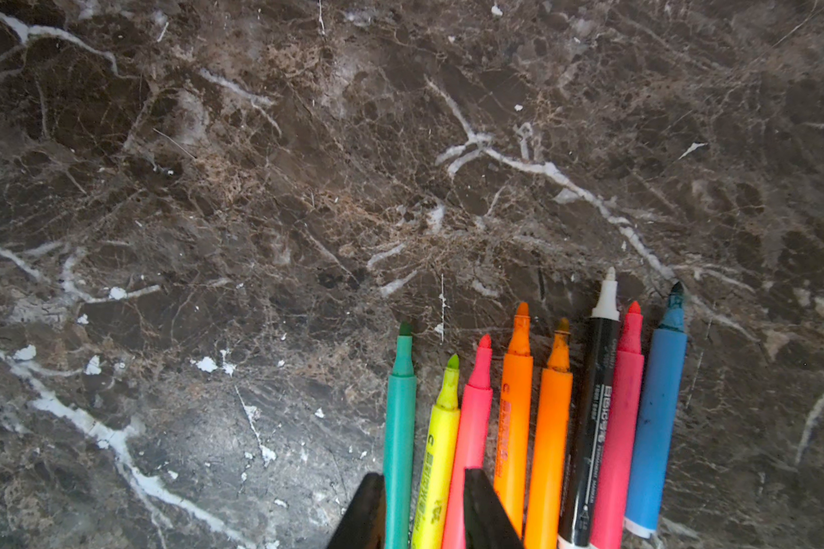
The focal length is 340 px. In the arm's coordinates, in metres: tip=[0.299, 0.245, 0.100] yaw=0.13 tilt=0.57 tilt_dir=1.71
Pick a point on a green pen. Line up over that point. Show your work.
Green pen: pixel (398, 416)
Going straight down, the gripper lands at: (426, 419)
Error right in the image ~ -0.015 m
Error up in the image ~ 0.002 m
Image right, in the arm's axes = (cos(yaw), sin(yaw)) = (cos(0.13), sin(0.13)) = (0.992, 0.130)
Image up, in the arm's axes = (-sin(yaw), cos(yaw)) = (-0.130, 0.992)
Move = error right * image right + error up * image up = -0.015 * (0.992, 0.130) + 0.002 * (-0.130, 0.992) = (-0.015, 0.000) m
New position = tip + move = (0.299, 0.245) + (-0.015, 0.000) = (0.284, 0.245) m
Distance to move = sqrt((-0.015)**2 + 0.000**2) = 0.015 m
Lined up already (within 0.02 m)? 0.015 < 0.02, so yes
